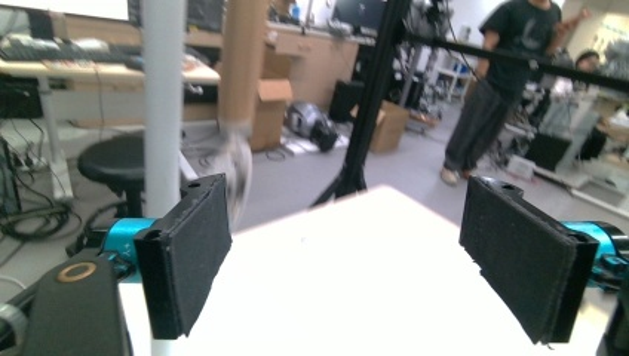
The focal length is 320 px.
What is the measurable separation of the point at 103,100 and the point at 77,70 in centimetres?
45.1

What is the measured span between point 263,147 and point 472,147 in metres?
1.548

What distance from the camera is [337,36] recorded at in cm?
306.9

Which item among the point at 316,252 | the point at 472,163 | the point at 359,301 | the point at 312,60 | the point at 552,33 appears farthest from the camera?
the point at 312,60

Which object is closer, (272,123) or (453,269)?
(453,269)

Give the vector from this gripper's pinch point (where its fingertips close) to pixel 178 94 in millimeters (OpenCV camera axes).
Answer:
(-83, -53, 59)

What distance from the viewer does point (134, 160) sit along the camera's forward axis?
1097 mm

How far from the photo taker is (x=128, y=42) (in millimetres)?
1734

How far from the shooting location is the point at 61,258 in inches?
47.75

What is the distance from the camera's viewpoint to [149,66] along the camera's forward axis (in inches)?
6.36

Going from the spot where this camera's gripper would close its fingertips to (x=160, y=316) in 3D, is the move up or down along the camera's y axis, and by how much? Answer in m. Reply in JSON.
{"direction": "down", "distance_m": 0.022}

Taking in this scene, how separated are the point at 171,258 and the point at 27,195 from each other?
1915 mm

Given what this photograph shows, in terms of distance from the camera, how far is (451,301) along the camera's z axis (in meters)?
0.504

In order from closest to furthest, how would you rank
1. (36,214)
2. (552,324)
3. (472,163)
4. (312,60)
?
(552,324) → (36,214) → (472,163) → (312,60)

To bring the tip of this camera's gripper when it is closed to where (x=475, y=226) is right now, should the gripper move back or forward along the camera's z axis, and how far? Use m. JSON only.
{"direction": "back", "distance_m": 0.021}

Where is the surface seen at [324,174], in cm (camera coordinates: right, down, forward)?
(6.6, -2.5, 225.3)

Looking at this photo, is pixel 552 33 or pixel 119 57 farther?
pixel 552 33

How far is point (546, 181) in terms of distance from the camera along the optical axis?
292.1 centimetres

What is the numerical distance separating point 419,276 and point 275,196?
1.388 meters

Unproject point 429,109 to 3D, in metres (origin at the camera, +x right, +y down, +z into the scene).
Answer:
(1.534, -0.920, 4.296)

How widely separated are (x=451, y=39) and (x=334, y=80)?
218.6 centimetres

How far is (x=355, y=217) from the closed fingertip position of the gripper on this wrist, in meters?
0.562

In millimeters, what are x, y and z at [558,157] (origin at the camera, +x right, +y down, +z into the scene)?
(2235, -182, 2926)

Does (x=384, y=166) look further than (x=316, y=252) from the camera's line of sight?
Yes

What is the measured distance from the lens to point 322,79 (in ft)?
10.415

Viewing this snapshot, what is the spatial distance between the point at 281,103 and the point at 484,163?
204.3 cm

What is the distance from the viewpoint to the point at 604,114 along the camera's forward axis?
9.645 feet
